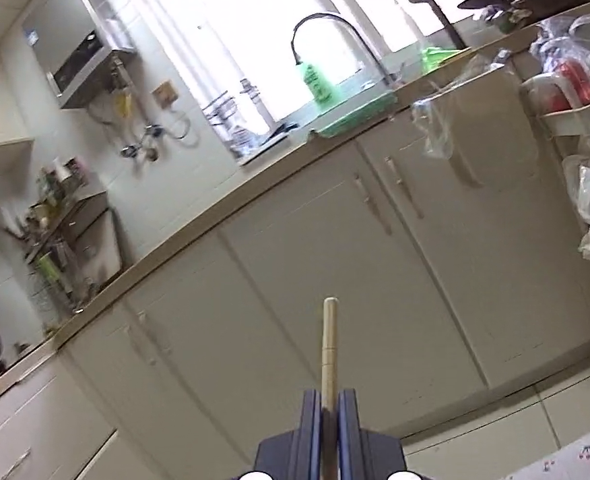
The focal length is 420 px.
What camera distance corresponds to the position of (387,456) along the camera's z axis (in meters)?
0.082

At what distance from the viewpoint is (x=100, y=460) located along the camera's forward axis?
3.558ft

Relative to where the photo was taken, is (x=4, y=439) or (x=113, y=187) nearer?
(x=4, y=439)

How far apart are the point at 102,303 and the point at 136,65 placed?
0.957m

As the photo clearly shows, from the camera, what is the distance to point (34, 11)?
4.376ft

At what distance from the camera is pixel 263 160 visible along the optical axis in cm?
146.3

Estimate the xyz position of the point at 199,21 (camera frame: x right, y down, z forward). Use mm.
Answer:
(-398, -899, 1500)

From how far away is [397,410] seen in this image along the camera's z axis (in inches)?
38.11

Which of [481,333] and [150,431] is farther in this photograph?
[150,431]

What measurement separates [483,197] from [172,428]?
1098 mm

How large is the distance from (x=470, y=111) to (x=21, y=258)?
190.6cm

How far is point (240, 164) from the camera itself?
4.852 ft

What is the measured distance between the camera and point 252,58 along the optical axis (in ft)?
4.882

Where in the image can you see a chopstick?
(328, 458)

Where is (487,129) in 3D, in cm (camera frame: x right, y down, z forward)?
(32.2, -19.8, 63.9)

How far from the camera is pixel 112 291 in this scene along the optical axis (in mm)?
1079

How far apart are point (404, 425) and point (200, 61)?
147.7 cm

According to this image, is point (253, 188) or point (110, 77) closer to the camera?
point (253, 188)
